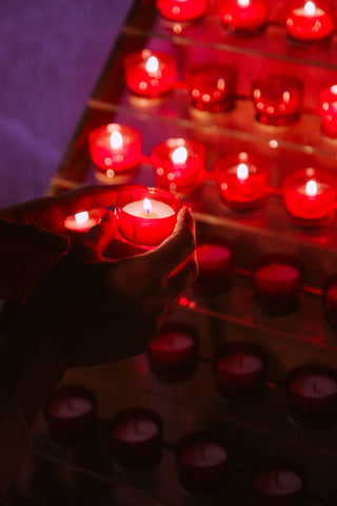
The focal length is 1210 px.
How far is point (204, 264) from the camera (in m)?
1.275
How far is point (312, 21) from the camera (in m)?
1.241
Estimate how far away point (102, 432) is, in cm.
140.5
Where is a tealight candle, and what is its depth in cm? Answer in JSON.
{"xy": [146, 214], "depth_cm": 106.3}
